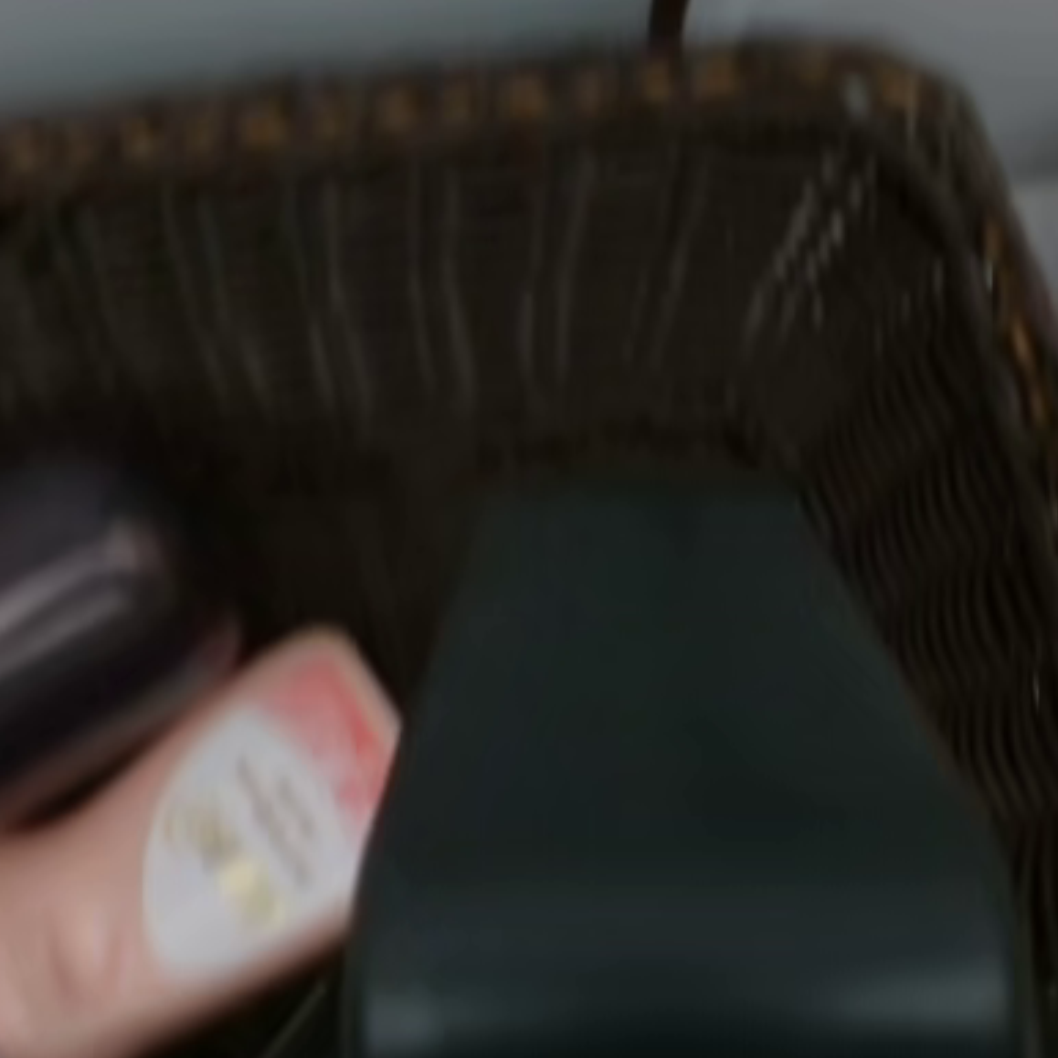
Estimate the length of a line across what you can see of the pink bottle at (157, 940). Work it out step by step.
Physical span ≈ 4.8 cm
Edges: (71, 814), (209, 1016)
Apparent span = √((209 - 71)² + (1016 - 814)²) = 245 px
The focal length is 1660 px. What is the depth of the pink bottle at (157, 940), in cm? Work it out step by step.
Depth = focal length × physical span / apparent span = 1660 × 4.8 / 245 = 32.5 cm
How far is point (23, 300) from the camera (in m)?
0.312
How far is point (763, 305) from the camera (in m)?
0.353
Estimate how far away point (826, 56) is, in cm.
30.1
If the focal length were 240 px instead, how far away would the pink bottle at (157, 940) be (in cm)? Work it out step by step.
Depth = focal length × physical span / apparent span = 240 × 4.8 / 245 = 4.7 cm
